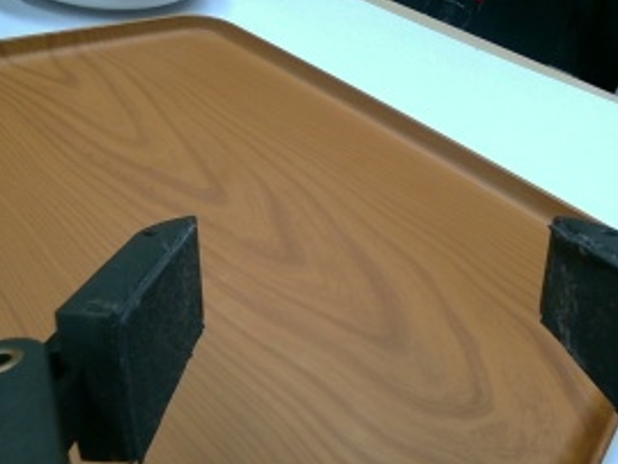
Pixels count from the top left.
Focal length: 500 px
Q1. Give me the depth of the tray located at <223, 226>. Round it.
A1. around 9 in

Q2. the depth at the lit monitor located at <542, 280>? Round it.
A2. not visible

